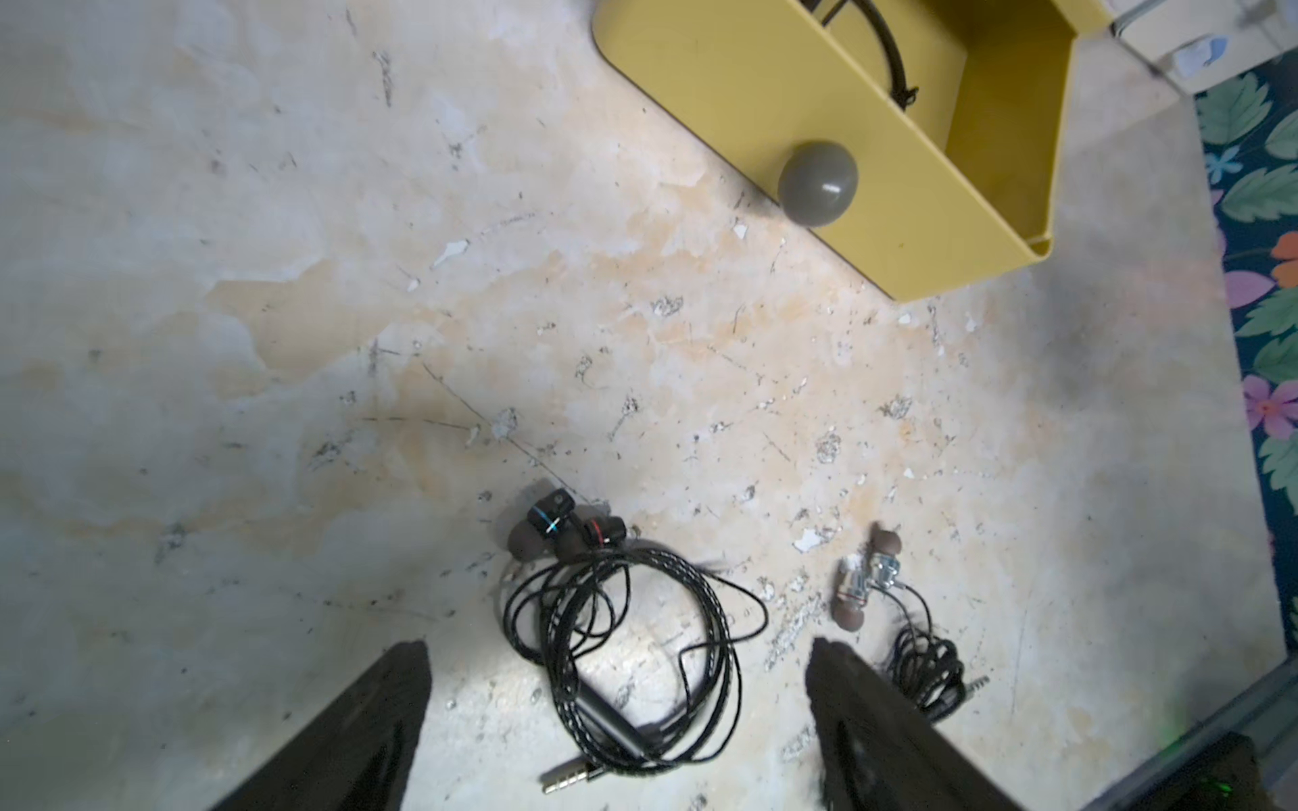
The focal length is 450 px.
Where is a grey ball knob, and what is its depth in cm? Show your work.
Position in the image: (818, 178)
Opposite edges: (782, 170), (853, 196)
Apparent size = √((853 − 782)² + (196 − 170)²) = 76 px
Physical size ≈ 2.8 cm
Depth = focal length × physical size ÷ apparent size = 450 × 2.8 ÷ 76 = 16.6 cm
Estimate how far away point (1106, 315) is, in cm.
34.4
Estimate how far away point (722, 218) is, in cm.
19.8
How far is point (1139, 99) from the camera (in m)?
0.43
